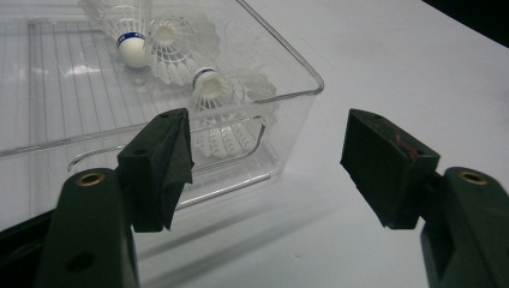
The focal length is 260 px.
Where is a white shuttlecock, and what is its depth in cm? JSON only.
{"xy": [183, 39], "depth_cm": 24.0}
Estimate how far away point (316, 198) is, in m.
0.180
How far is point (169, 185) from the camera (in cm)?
8.4
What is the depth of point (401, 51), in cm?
38.2
